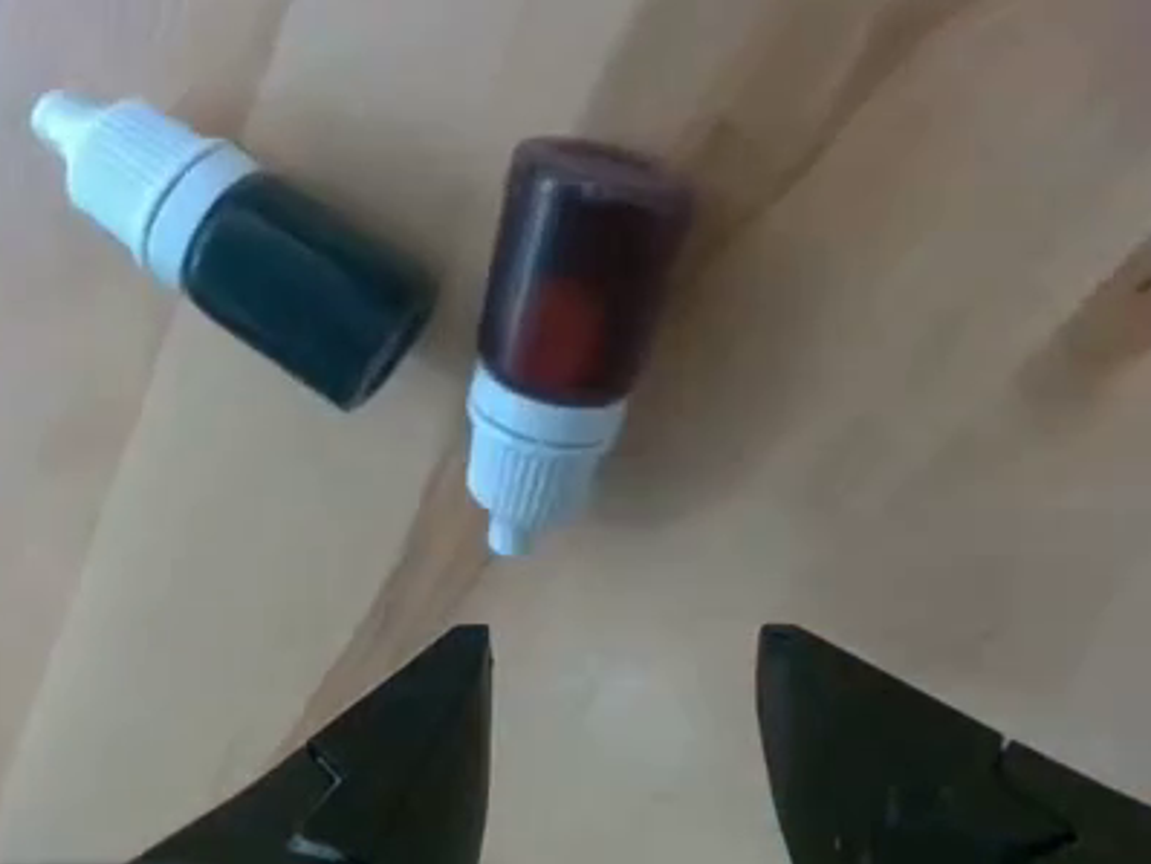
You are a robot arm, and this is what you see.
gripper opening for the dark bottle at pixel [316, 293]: 1.6 cm
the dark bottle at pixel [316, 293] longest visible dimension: 5.2 cm
